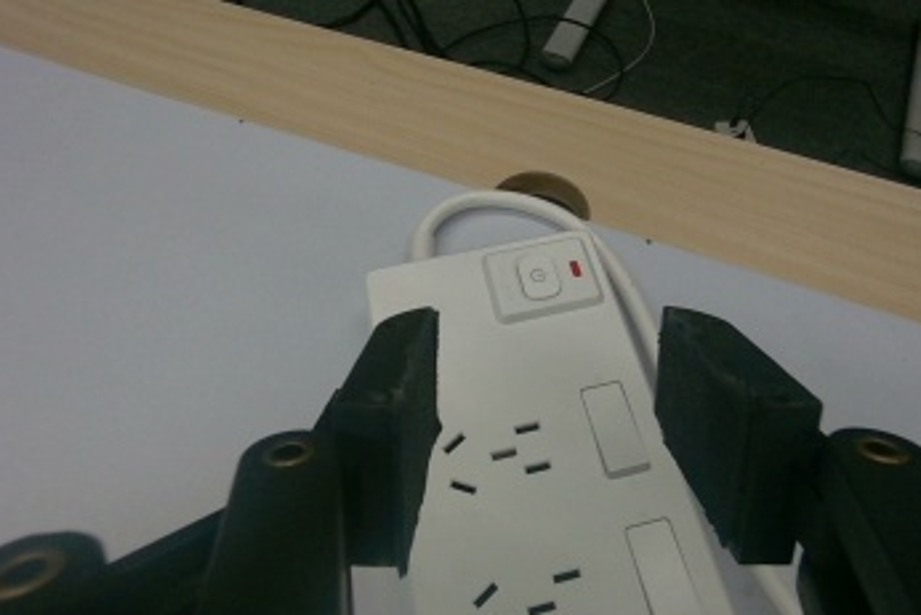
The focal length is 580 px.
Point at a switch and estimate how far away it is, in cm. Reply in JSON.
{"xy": [664, 576], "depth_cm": 16.0}
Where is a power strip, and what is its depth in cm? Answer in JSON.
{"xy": [562, 552], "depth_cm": 16.4}
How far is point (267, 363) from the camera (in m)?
0.219
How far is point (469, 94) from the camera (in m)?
0.319
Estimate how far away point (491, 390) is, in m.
0.187
